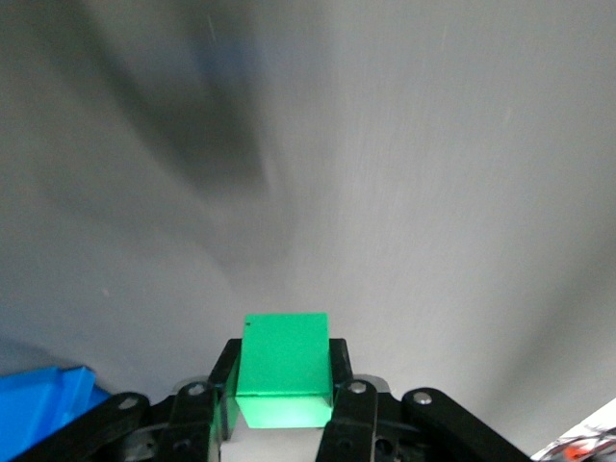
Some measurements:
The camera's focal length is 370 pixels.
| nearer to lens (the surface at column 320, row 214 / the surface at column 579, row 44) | surface at column 579, row 44 |
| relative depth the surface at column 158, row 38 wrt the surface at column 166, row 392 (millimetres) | -238 |
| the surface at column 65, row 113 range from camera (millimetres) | 153 |
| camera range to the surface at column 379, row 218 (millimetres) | 216 |
